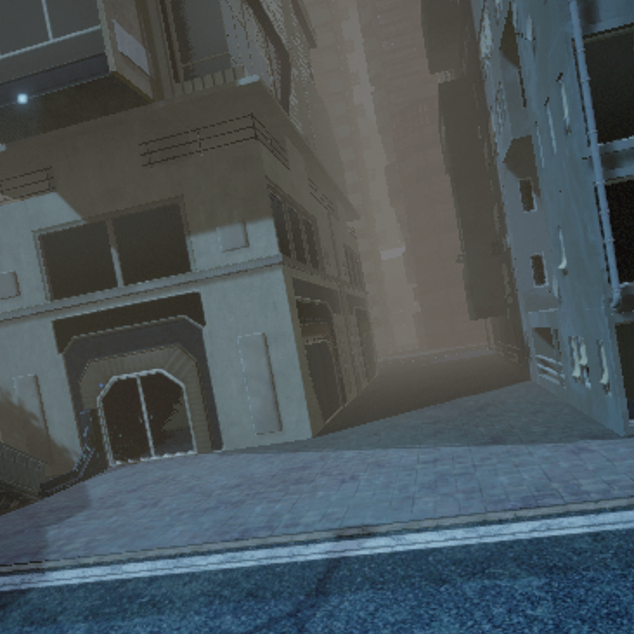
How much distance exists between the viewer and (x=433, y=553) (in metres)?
7.65

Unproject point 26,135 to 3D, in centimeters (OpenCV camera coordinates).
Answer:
(-1005, -618, 2027)

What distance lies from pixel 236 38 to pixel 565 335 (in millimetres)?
15812

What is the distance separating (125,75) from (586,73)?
508 inches

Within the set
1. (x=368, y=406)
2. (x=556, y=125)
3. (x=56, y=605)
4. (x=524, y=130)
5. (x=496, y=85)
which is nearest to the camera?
(x=56, y=605)

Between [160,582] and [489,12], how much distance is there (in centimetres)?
2074

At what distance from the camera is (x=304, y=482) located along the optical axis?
12.9 meters

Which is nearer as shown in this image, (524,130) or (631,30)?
(631,30)

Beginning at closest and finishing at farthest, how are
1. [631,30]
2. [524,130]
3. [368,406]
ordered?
[631,30], [524,130], [368,406]

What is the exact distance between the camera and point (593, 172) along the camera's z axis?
39.2 ft

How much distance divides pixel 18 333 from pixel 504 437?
58.0 feet

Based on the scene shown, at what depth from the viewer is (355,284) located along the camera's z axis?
1534 inches

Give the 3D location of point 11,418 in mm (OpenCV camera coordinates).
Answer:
(-11560, 3927, 21134)

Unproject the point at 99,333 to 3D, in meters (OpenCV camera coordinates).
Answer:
(-7.85, 0.69, 20.40)

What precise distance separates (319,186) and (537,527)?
87.0 ft

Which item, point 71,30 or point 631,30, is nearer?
point 631,30

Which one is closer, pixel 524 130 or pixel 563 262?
pixel 563 262

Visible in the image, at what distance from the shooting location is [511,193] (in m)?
22.3

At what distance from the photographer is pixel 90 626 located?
7.33 m

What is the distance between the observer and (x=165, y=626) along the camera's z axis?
6.92 m

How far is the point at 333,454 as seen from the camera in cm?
1539

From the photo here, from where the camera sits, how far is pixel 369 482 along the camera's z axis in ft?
38.8

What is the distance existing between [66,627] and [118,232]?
1534 cm
